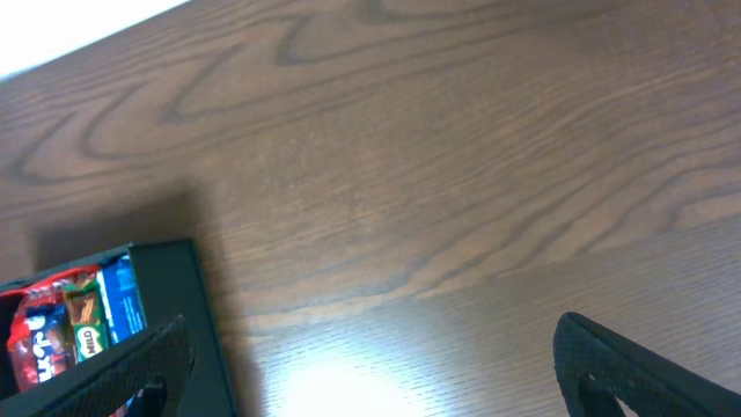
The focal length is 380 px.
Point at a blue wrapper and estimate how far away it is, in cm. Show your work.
Location: (117, 282)
Edge pixels: (104, 303), (137, 295)
Apparent size = √((137 − 104)² + (303 − 295)²) = 34 px
Physical size ≈ 2.9 cm
Distance from the camera = focal length × physical size / apparent size = 380 × 2.9 / 34 = 32.4 cm
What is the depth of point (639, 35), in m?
0.309
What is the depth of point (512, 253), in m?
0.324
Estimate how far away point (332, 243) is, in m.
0.352
